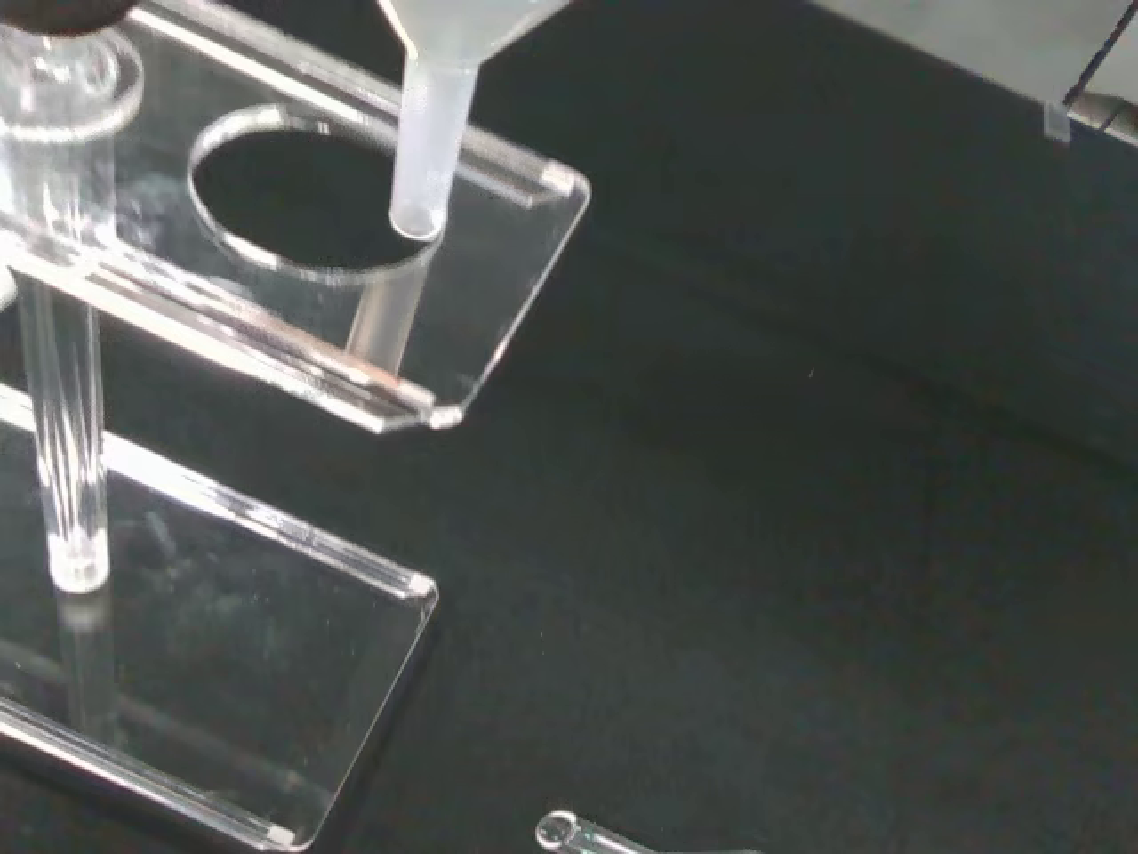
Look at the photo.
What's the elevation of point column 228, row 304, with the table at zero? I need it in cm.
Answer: It's 18.5 centimeters up.
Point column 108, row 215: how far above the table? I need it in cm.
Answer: It's 18.5 centimeters up.
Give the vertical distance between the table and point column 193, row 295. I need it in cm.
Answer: Its height is 18.4 centimeters.
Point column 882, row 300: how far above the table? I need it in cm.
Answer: It's 0.0 centimeters up.
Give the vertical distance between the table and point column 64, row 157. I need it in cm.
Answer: Its height is 18.5 centimeters.
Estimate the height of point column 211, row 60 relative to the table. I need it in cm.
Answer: Its height is 18.7 centimeters.
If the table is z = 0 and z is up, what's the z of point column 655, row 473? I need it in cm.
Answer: Its height is 0.0 centimeters.
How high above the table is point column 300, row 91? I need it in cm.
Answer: It's 18.7 centimeters up.
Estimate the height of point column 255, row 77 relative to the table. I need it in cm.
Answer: It's 18.7 centimeters up.
